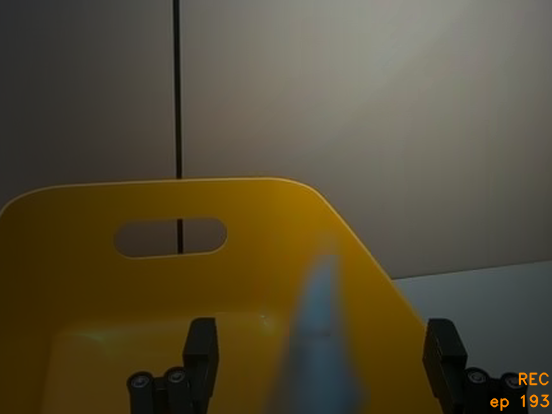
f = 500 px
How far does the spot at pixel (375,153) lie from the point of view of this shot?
About 0.403 m from the camera.
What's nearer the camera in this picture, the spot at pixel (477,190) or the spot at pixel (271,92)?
Looks like the spot at pixel (271,92).
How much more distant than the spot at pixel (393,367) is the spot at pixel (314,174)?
Close to 0.142 m.
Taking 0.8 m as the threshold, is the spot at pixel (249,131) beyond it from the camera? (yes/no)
no
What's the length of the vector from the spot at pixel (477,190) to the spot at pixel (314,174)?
Roughly 0.161 m.
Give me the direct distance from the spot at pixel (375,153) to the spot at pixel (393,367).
~0.196 m
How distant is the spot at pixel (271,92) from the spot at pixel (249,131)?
Roughly 0.032 m.
